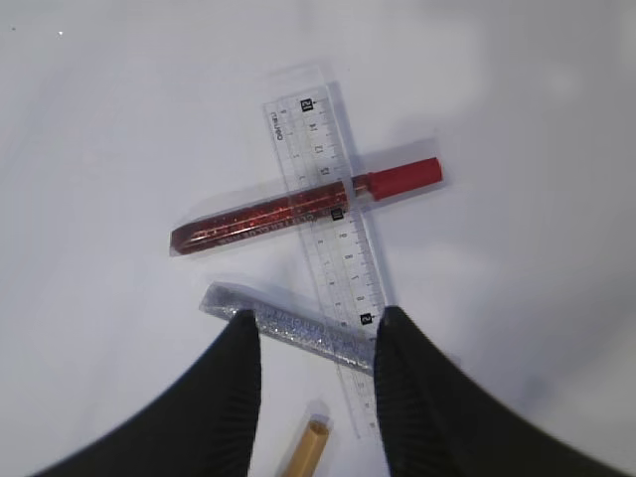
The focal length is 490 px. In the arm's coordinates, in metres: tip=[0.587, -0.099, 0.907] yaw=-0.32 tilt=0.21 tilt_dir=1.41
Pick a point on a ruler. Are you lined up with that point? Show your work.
Ruler: pixel (301, 118)
Where the gripper would land: (318, 222)
Offset right in the image ≈ -0.007 m
Offset up in the image ≈ 0.047 m
Image right, in the arm's axes = (cos(yaw), sin(yaw)) = (cos(-0.32), sin(-0.32)) = (0.949, -0.315)
Image up, in the arm's axes = (-sin(yaw), cos(yaw)) = (0.315, 0.949)
Move = offset right · image right + offset up · image up = -0.007 · (0.949, -0.315) + 0.047 · (0.315, 0.949) = (0.008, 0.047) m
Target = tip + move = (0.587, -0.099) + (0.008, 0.047) = (0.595, -0.052) m
Distance to move = √(0.008² + 0.047²) = 0.048 m
Lined up (within 0.02 m)? 0.048 ≥ 0.02, so no
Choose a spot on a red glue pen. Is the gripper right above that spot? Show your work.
Red glue pen: pixel (303, 206)
Where the gripper would land: (318, 222)
Offset right in the image ≈ -0.007 m
Offset up in the image ≈ 0.008 m
Image right, in the arm's axes = (cos(yaw), sin(yaw)) = (cos(-0.32), sin(-0.32)) = (0.949, -0.315)
Image up, in the arm's axes = (-sin(yaw), cos(yaw)) = (0.315, 0.949)
Move = offset right · image right + offset up · image up = -0.007 · (0.949, -0.315) + 0.008 · (0.315, 0.949) = (-0.004, 0.010) m
Target = tip + move = (0.587, -0.099) + (-0.004, 0.010) = (0.583, -0.089) m
Distance to move = √((-0.004)² + 0.010²) = 0.011 m
Lined up (within 0.02 m)? 0.011 < 0.02, so yes
